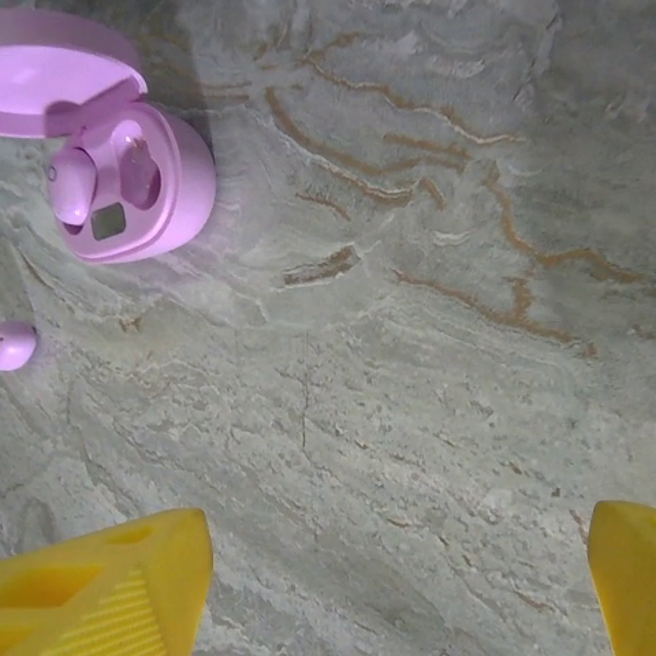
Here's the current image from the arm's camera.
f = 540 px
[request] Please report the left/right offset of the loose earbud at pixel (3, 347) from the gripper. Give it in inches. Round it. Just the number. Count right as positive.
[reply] -6
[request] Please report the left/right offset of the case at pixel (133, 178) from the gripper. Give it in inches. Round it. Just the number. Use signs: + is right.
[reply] -3
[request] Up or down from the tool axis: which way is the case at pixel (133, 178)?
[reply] up
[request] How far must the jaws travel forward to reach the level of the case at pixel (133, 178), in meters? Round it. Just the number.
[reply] 0.08
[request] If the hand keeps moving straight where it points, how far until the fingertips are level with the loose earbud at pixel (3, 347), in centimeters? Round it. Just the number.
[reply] 11
